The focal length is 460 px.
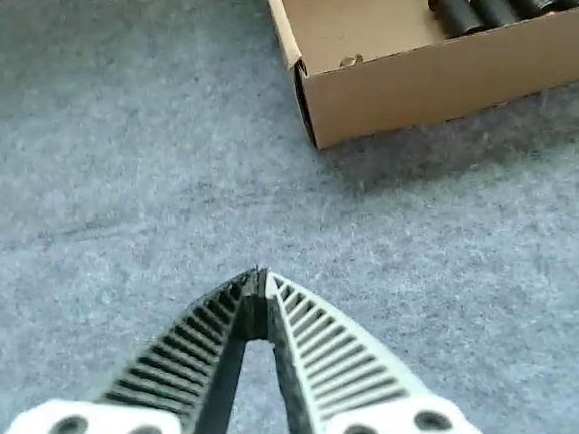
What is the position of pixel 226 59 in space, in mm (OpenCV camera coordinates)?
(-38, -95, 272)

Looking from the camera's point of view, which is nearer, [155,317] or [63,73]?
[155,317]

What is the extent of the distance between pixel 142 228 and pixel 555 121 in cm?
20.5

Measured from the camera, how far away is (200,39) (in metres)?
0.283

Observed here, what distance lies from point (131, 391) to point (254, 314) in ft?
0.128

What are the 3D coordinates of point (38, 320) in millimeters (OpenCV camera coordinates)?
(-119, 49, 215)

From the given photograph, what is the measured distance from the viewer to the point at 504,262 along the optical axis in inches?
7.62

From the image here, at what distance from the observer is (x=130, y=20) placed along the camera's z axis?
0.986ft

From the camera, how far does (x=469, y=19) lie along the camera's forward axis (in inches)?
9.38

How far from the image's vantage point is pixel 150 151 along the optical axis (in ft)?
0.816

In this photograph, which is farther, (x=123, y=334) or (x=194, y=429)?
(x=123, y=334)

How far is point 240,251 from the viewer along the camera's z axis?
21.4 cm

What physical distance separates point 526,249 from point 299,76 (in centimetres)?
12.0

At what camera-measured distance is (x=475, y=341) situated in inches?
7.16

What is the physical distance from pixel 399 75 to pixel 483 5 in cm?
8.8

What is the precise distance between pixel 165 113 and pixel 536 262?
202 millimetres

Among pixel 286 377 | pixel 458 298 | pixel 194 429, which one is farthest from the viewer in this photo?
pixel 458 298

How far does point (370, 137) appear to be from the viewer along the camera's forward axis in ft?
0.757

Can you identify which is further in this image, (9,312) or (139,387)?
(9,312)

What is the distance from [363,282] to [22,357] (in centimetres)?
15.9

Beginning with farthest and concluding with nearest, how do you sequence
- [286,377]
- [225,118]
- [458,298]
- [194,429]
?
[225,118] → [458,298] → [286,377] → [194,429]

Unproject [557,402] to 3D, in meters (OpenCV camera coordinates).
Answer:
(0.097, 0.067, 0.169)

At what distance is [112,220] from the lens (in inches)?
9.19
